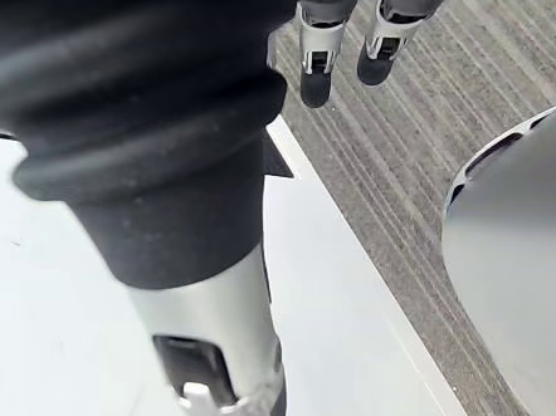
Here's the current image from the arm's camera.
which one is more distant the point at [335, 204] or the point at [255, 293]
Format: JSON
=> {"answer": "point at [335, 204]"}
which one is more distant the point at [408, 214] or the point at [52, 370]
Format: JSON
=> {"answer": "point at [408, 214]"}
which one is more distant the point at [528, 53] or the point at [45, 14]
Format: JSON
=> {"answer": "point at [528, 53]"}
